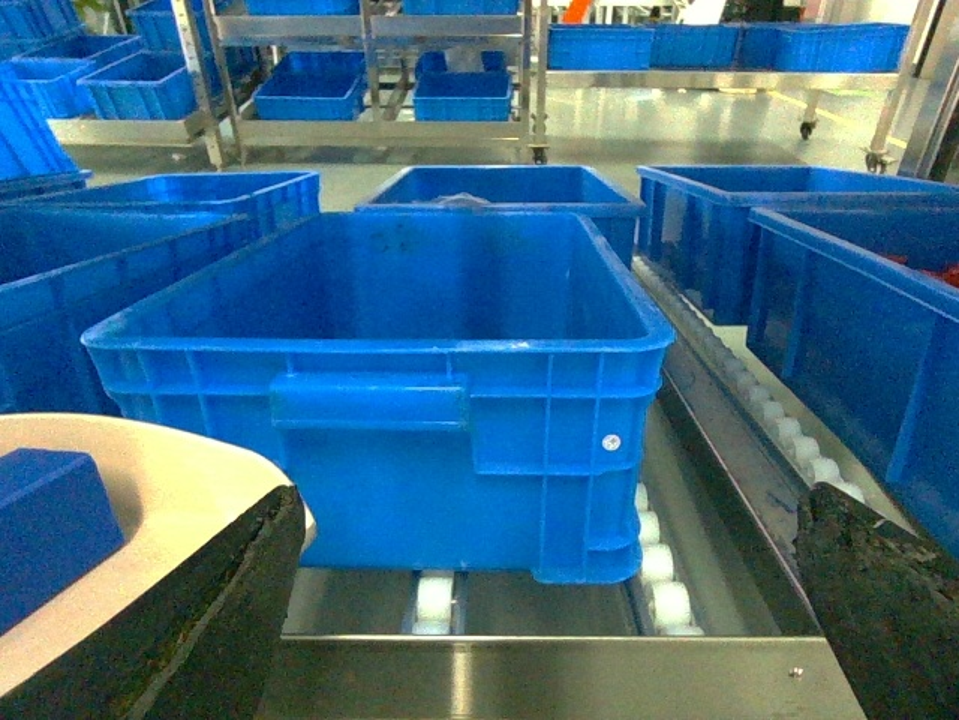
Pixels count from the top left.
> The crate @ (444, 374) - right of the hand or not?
no
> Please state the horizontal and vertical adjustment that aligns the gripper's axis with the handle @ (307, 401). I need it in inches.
4.2in left; 3.8in down
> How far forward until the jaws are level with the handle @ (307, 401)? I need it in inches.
7.2in
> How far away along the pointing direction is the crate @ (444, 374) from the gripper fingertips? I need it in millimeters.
195mm
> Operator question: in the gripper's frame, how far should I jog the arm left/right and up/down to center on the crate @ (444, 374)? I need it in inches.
1.4in left; 3.4in down
